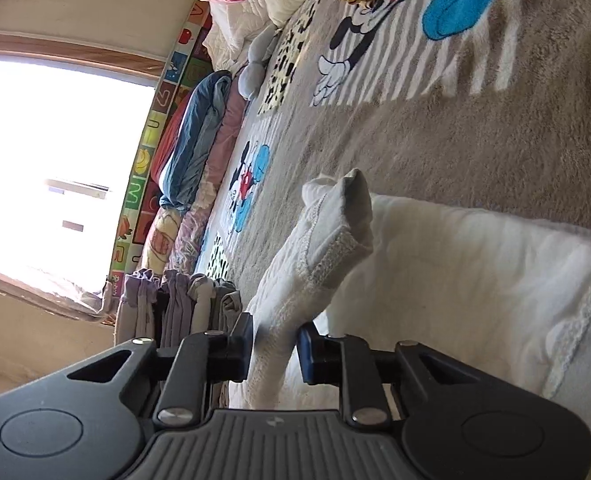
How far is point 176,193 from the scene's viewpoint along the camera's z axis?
1202 millimetres

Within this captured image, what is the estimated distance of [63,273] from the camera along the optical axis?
1.582m

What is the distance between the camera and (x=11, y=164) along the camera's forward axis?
138.0 cm

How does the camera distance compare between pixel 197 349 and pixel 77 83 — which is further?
pixel 77 83

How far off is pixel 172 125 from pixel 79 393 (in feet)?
5.183

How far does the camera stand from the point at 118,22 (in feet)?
4.218

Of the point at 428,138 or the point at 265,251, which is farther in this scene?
the point at 265,251

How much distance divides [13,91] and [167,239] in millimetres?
1430

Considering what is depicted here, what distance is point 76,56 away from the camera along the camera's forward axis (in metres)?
1.268

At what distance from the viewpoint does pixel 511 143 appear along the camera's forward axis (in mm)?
131

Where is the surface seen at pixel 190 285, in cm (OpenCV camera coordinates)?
(-17.1, 7.4, 52.0)

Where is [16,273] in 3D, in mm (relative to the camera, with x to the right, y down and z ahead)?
(-1580, 190, 1378)

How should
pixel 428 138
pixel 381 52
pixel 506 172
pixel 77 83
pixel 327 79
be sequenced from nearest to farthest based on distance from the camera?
pixel 506 172, pixel 428 138, pixel 381 52, pixel 327 79, pixel 77 83

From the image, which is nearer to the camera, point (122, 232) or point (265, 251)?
point (265, 251)

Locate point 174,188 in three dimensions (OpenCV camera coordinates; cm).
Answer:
(-46.4, -19.9, 119.8)

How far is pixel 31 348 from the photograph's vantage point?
1.610 m

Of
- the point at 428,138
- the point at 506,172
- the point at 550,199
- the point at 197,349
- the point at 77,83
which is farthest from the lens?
the point at 77,83

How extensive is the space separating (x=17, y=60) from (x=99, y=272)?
142.6 centimetres

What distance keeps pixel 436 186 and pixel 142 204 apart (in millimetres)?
1646

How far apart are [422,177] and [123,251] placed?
5.669 ft

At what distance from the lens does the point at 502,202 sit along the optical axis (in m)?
0.133

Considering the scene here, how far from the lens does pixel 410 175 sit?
8.05 inches

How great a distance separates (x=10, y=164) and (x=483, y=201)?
2203mm
